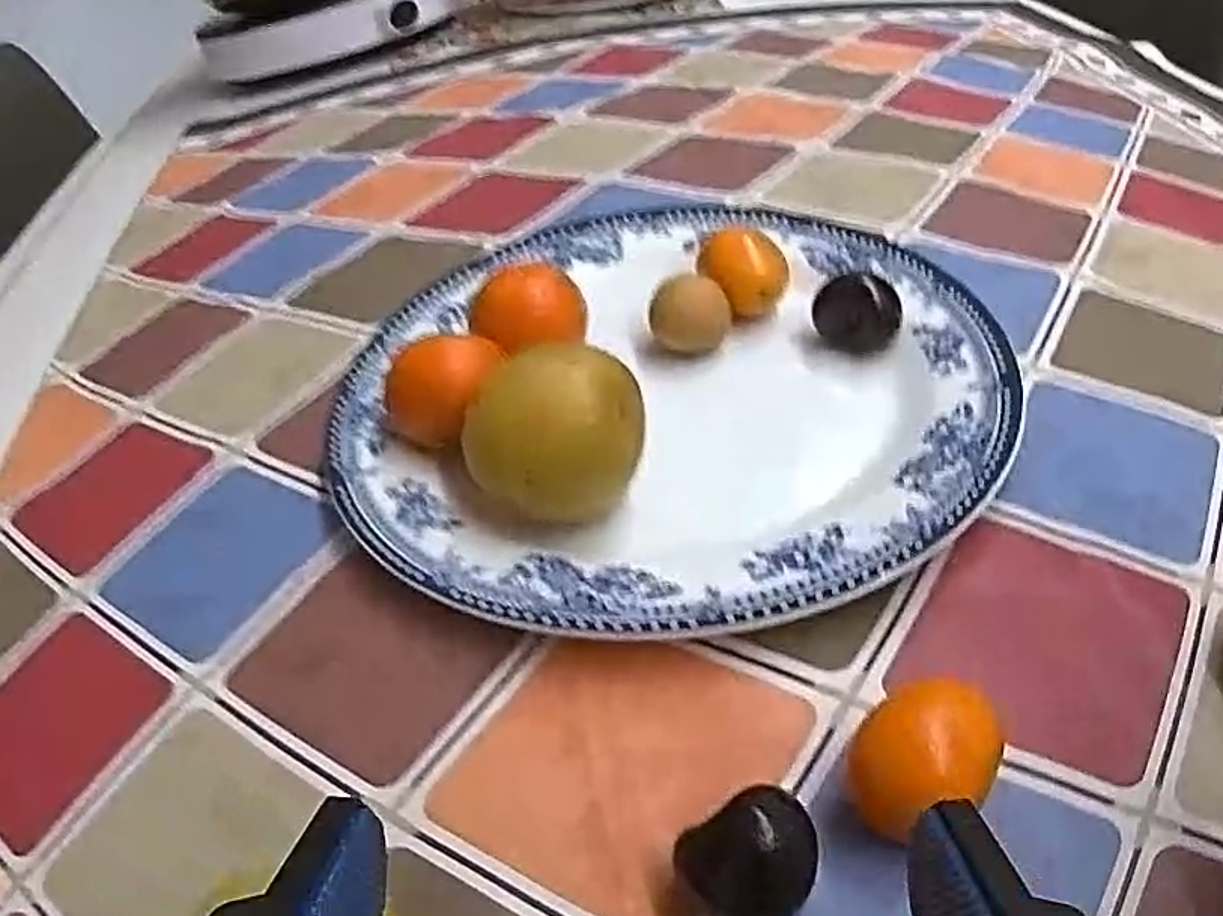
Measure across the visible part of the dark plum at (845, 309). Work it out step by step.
True size ≈ 3.0 cm
Edge pixels: (814, 299), (900, 327)
Size in the image = √((900 − 814)² + (327 − 299)²) = 90 px
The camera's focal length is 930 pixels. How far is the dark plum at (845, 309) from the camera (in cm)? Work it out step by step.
Depth = focal length × true size / size in the image = 930 × 3.0 / 90 = 31.0 cm
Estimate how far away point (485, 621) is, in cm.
23.9
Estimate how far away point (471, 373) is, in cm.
25.8
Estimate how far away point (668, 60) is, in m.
0.566
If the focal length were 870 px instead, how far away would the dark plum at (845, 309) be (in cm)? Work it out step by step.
Depth = focal length × true size / size in the image = 870 × 3.0 / 90 = 29.0 cm
